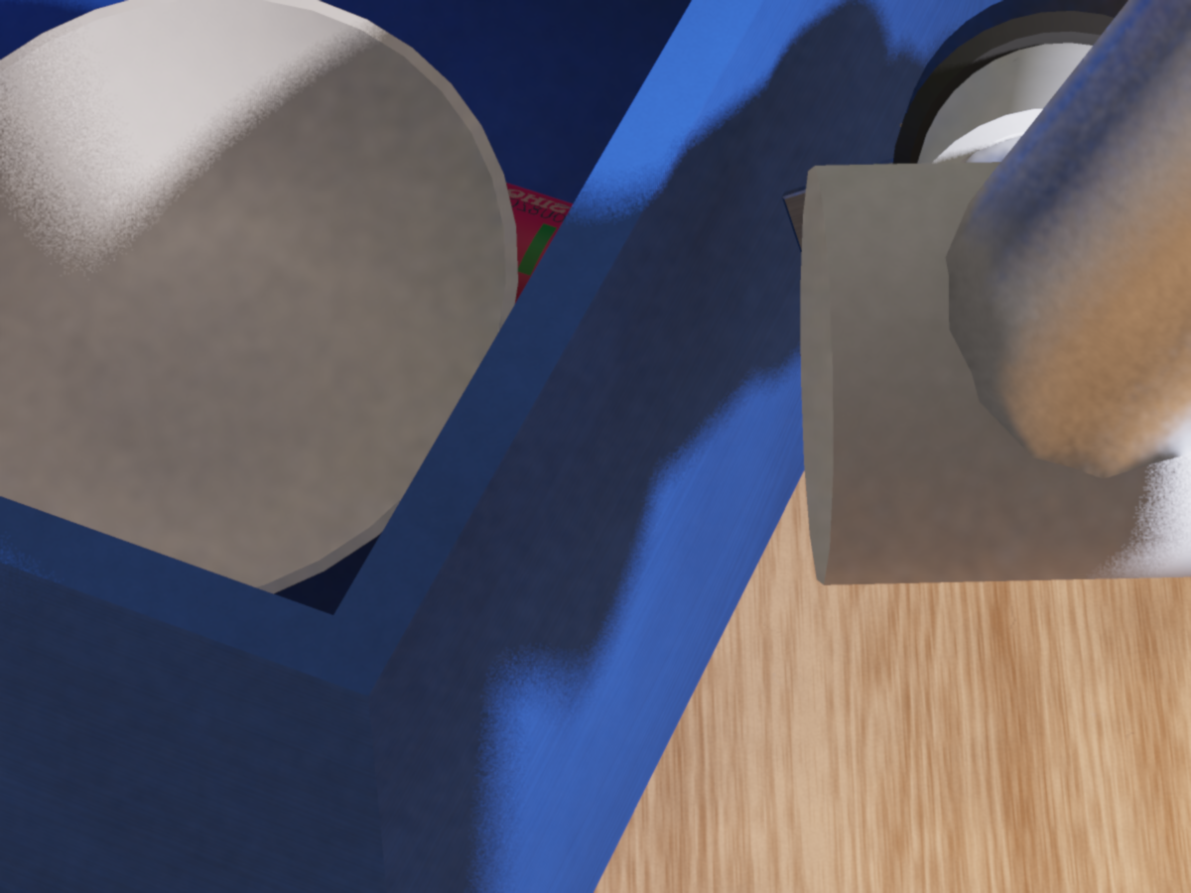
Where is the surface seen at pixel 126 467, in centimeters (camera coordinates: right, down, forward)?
(-11.7, 0.5, 89.3)

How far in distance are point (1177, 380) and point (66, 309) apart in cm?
47.0

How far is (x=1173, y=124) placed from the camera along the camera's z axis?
0.452 metres

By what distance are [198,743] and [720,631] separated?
25.6 centimetres

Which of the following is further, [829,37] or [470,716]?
[829,37]

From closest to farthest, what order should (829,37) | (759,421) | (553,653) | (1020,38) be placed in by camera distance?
(1020,38), (553,653), (829,37), (759,421)

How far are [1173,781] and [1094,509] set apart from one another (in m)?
0.362

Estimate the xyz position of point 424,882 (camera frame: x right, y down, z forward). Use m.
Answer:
(-0.034, 0.087, 0.713)

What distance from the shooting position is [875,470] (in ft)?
1.738

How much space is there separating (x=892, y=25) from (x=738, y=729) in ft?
0.586

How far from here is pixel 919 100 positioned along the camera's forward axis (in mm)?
702

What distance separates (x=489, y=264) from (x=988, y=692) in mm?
167

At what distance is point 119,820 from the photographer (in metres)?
0.713

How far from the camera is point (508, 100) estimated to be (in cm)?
102.2

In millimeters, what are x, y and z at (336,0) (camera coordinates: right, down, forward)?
(-76, -130, 1047)

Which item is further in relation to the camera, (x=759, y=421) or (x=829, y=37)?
(x=759, y=421)

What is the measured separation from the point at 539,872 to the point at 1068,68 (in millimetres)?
241

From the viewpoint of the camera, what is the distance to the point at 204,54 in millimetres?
908

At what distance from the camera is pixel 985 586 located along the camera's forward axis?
3.020 feet

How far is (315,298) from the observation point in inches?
35.54

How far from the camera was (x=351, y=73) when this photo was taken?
35.33 inches

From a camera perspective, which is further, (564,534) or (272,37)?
(272,37)

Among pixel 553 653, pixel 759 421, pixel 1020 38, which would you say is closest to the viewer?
pixel 1020 38
